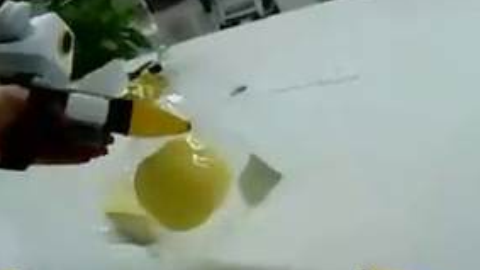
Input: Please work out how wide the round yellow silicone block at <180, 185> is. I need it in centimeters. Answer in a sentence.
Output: The round yellow silicone block at <180, 185> has a width of 7.7 cm.
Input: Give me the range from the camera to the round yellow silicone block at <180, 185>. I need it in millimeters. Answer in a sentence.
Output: The estimated depth of the round yellow silicone block at <180, 185> from the camera is 286 mm.
